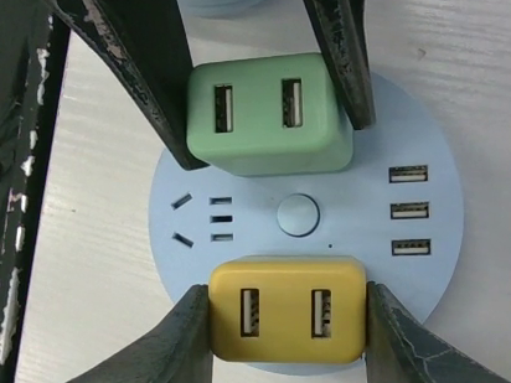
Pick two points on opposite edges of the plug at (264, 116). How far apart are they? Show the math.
Actual size ≈ 3.9 cm
Edges: (187, 122), (339, 111)
Size in the image = √((339 - 187)² + (122 - 111)²) = 152 px
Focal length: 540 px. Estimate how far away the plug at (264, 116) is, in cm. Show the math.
Depth = focal length × actual size / size in the image = 540 × 3.9 / 152 = 13.9 cm
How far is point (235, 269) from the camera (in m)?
0.136
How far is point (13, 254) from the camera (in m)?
0.248
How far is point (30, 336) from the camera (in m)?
0.249
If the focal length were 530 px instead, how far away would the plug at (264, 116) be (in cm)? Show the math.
Depth = focal length × actual size / size in the image = 530 × 3.9 / 152 = 13.6 cm
